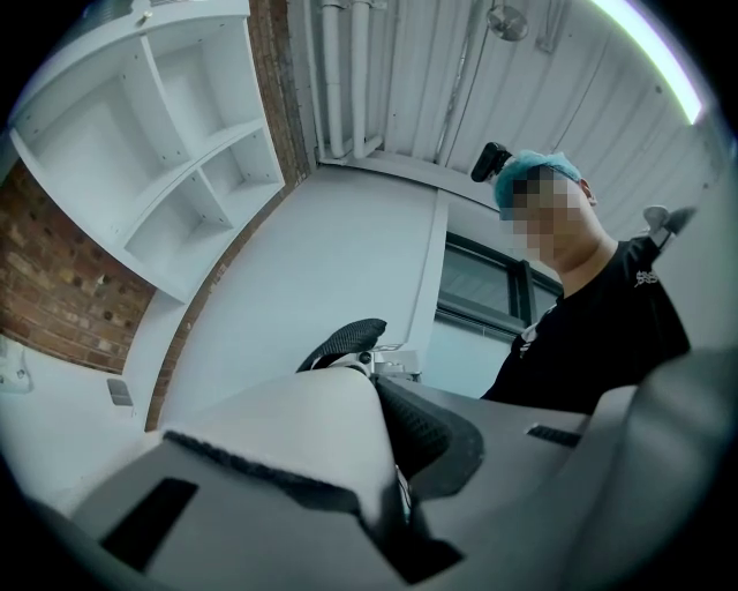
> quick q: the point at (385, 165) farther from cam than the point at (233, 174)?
yes
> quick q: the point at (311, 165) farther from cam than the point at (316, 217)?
yes
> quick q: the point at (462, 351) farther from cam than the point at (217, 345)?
yes
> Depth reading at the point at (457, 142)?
40.1 inches
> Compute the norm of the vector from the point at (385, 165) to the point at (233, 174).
42.7 inches
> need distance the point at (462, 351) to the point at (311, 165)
73.2 inches
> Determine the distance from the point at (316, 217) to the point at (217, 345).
36.2 inches
